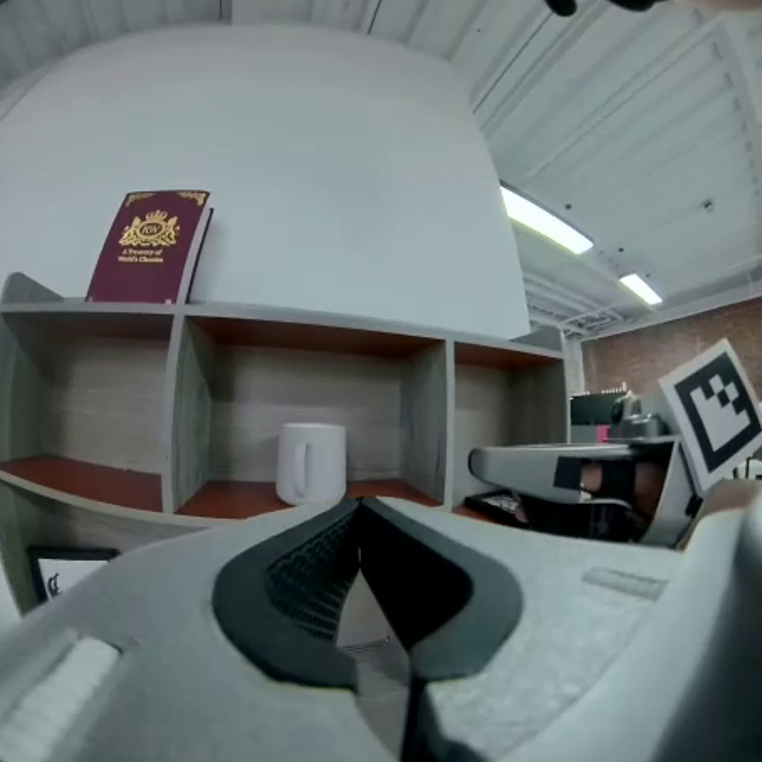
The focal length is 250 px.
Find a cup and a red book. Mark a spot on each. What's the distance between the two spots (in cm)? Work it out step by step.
Cup: at (311, 462), depth ~ 26.6 cm
Red book: at (150, 249), depth ~ 27.3 cm
Difference in the image plane ~ 36.9 cm
Depth difference = 27.3 - 26.6 = 0.7 cm
Distance = sqrt(difference in the image plane**2 + depth difference**2) = sqrt(36.9**2 + 0.7**2) = 36.9 cm
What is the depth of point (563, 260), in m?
2.20
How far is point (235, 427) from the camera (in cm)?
34.3
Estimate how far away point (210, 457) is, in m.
0.33
